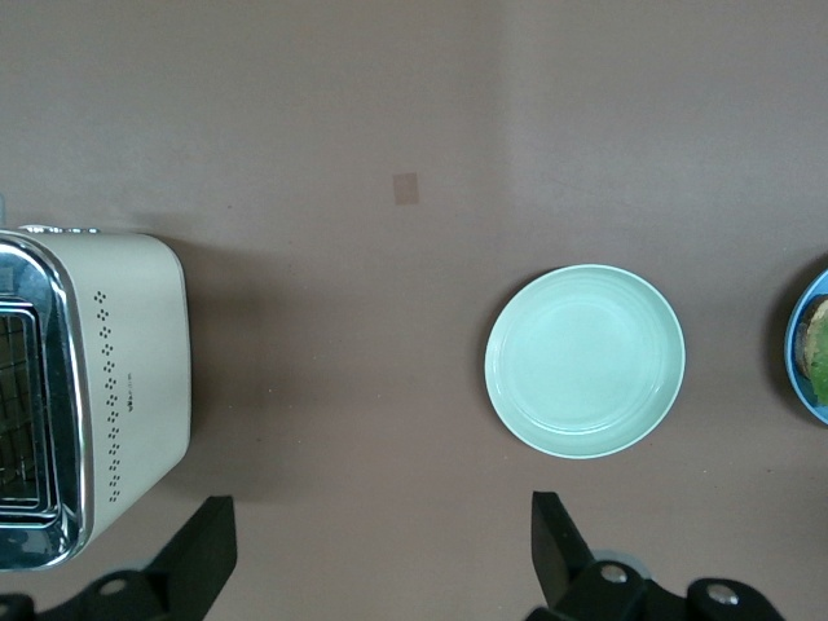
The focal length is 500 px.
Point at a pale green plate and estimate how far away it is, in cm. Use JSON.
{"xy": [585, 352], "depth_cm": 51.1}
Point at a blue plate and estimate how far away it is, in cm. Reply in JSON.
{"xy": [800, 387], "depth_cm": 50.0}
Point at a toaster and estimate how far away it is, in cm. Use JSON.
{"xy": [93, 303], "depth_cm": 35.8}
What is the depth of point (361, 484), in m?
0.545
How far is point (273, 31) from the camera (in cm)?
47.2
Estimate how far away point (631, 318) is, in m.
0.503
